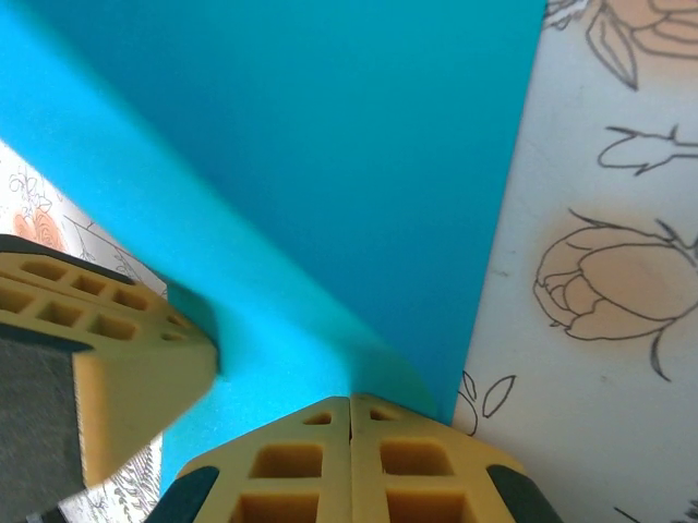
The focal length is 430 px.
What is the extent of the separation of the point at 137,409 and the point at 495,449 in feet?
0.271

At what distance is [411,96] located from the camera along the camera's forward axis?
0.213ft

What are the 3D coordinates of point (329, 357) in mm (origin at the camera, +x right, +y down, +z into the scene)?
(-4, 21, 93)

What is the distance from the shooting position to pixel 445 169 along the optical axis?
0.066m

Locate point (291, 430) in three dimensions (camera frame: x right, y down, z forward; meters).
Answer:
(-0.010, 0.030, 0.075)

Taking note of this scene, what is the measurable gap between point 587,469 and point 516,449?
11 mm

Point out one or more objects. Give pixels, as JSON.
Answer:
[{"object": "sheet", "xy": [328, 143]}]

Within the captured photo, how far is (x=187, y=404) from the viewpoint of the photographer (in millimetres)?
118

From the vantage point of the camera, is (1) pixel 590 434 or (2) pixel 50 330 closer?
(1) pixel 590 434

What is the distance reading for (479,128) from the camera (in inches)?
2.42

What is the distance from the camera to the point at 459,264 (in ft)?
0.225

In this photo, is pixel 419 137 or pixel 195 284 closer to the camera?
pixel 419 137

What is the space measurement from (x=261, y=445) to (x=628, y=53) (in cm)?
7.5

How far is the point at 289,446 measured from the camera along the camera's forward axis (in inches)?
2.83

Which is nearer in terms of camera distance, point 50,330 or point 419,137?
point 419,137

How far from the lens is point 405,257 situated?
0.242 ft

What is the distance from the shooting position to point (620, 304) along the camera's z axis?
5.6 cm
